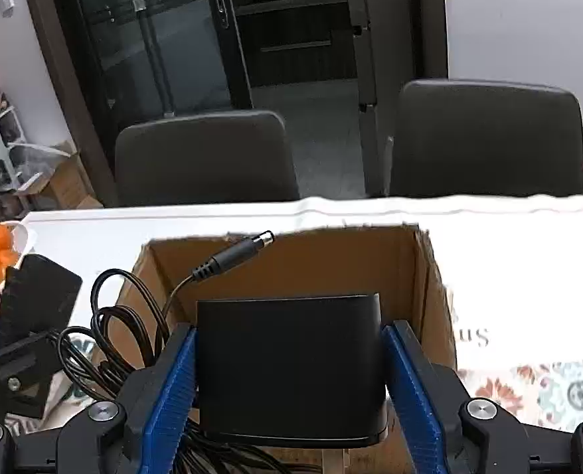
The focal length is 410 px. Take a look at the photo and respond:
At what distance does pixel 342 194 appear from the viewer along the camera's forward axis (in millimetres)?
1929

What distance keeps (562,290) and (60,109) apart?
1867 millimetres

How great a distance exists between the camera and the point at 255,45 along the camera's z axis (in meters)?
3.10

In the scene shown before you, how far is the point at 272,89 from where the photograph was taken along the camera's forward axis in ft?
10.98

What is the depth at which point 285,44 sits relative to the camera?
3.06 m

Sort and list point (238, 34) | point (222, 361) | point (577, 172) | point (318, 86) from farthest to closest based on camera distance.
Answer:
point (318, 86), point (238, 34), point (577, 172), point (222, 361)

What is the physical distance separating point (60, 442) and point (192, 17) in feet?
5.14

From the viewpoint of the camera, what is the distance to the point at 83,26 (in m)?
1.39

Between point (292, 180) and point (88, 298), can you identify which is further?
point (292, 180)

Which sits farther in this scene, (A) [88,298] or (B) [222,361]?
(A) [88,298]

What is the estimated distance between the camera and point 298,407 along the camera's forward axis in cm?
10.6

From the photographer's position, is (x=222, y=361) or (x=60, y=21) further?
(x=60, y=21)

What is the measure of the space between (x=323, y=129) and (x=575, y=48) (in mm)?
1685

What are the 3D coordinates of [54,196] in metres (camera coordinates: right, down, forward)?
(-1.052, -0.176, 1.599)

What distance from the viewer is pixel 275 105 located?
302.6cm

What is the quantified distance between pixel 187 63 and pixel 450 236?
52.12 inches

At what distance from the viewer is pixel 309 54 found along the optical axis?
3077 mm

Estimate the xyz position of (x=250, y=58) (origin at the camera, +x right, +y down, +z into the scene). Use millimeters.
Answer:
(-340, -1489, 3175)

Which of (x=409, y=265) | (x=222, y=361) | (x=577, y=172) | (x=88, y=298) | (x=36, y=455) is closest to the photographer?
(x=36, y=455)

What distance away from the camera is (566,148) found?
24.68 inches

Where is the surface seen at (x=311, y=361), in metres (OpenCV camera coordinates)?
(0.006, 0.034, 0.108)

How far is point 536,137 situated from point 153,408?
774mm

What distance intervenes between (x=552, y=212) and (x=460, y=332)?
27.0cm
